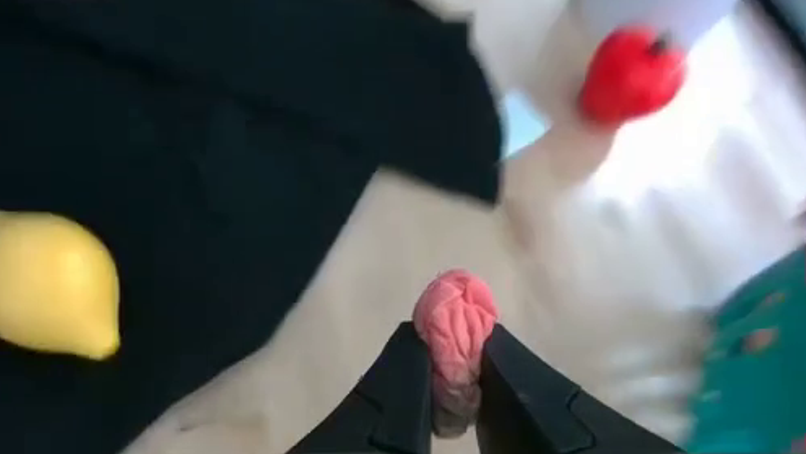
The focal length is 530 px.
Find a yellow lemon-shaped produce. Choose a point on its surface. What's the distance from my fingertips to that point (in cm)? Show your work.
Where the fingertips would meet: at (461, 348), depth ≈ 10.9 cm
Yellow lemon-shaped produce: at (36, 267), depth ≈ 17.0 cm
Ahead = object depth - fingertip depth = 17.0 - 10.9 = 6.1 cm
Right of the fingertips ≈ -13.2 cm
Down from the fingertips ≈ -1.5 cm
Straight-line distance = √(ahead² + right² + down²) = √(6.1² + (-13.2)² + (-1.5)²) = 14.6 cm
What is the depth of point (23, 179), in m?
0.20
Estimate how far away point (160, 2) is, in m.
0.24
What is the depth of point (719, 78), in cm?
40.9
